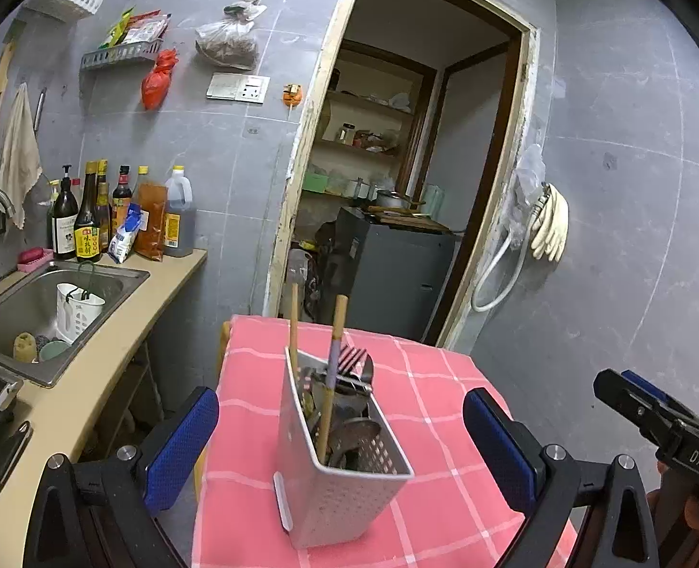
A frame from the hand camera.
(1) Distance between the surface at (559, 185) and the white perforated utensil holder at (341, 456) please
Report lengths in millimetres.
Solution: 1050 mm
(2) For this image, determine the depth of the pink checked tablecloth at (442, 404). Report lengths in millimetres.
Solution: 444 mm
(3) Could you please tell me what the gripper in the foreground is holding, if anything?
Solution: Nothing, it's empty
(4) Find the real distance, not the image one, between the counter at (101, 356) and the pink checked tablecloth at (442, 404). Report lengths in millimetres.
Solution: 554 mm
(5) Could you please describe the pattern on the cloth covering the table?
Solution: White lines forming large checks
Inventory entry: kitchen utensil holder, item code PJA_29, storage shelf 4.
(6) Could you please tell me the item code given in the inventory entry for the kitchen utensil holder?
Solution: The item code for the kitchen utensil holder is PJA_29.
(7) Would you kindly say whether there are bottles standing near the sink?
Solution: Yes, there are
